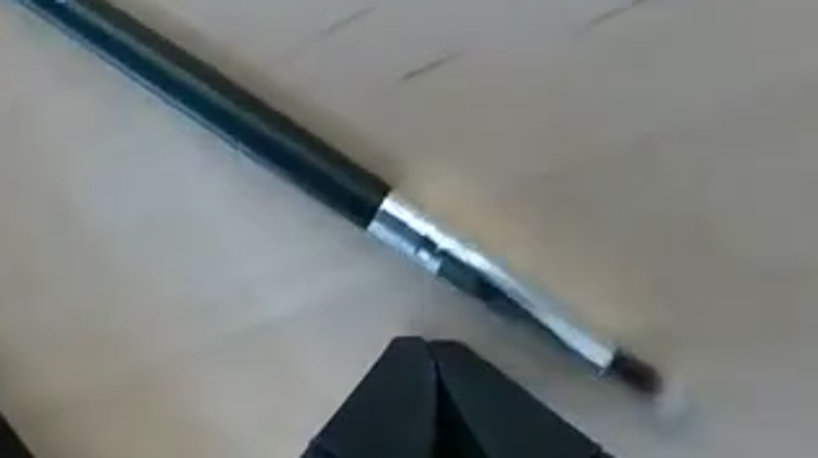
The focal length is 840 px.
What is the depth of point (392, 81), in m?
0.087
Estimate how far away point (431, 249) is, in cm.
9.1
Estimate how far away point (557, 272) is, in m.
0.088
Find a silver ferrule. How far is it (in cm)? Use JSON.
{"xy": [402, 226], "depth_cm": 9.1}
